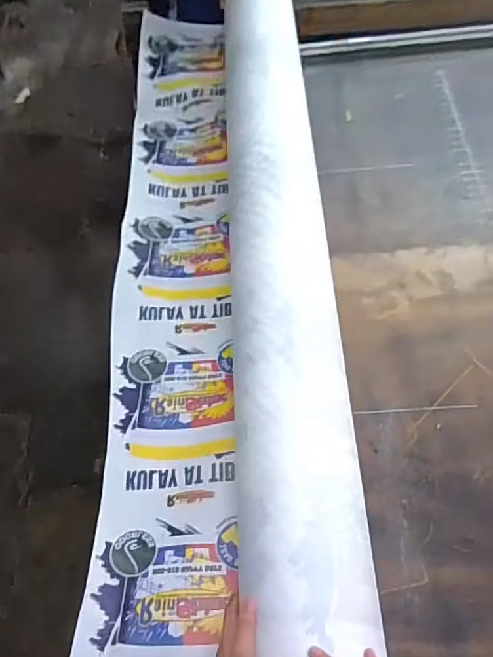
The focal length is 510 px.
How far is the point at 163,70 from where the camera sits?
1586 millimetres

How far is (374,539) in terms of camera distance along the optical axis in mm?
716

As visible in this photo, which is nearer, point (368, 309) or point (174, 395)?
point (174, 395)

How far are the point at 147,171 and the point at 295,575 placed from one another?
1.050 meters

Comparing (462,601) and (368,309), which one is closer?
(462,601)

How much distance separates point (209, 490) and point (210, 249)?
56.2cm

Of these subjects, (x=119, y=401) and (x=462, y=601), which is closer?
(x=462, y=601)

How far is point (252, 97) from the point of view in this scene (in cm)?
115.5

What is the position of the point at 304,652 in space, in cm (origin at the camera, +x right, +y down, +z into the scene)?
(6.1, 33.5, 46.3)

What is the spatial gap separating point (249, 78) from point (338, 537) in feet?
3.245

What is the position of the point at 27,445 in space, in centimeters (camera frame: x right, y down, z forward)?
(-80.7, 44.3, 179.8)

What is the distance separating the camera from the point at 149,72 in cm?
158.2

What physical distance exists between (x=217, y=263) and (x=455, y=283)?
1.585ft

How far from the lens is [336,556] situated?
532mm

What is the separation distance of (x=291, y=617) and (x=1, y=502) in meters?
1.513

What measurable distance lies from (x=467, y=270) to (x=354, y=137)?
473mm

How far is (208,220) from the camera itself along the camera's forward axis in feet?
3.947

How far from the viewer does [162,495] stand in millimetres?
780

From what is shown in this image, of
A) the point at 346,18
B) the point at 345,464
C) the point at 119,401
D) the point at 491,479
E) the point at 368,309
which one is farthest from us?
the point at 346,18

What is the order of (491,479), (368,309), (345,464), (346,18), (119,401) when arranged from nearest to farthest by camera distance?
(345,464) → (491,479) → (119,401) → (368,309) → (346,18)

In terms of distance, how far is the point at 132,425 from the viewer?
873mm

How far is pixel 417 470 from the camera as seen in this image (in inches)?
31.39

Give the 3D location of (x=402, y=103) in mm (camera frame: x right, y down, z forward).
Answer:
(388, -530, 1463)
